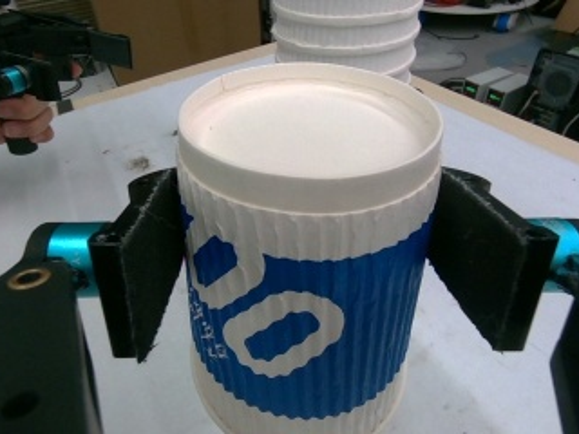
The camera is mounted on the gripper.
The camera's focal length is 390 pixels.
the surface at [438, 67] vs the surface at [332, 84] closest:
the surface at [332, 84]
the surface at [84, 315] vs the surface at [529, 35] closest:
the surface at [84, 315]
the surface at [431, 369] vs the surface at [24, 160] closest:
the surface at [431, 369]
